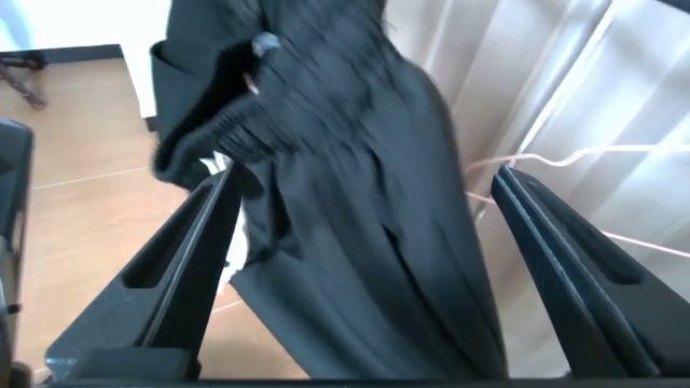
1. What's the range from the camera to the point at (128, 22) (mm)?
about 1379 mm
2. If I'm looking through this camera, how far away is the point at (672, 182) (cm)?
about 51.4 cm
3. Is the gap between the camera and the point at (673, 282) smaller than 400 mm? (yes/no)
no
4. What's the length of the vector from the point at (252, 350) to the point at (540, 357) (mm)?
about 867 mm
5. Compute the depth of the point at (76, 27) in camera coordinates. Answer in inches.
about 75.1 in
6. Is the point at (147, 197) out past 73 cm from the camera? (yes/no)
yes
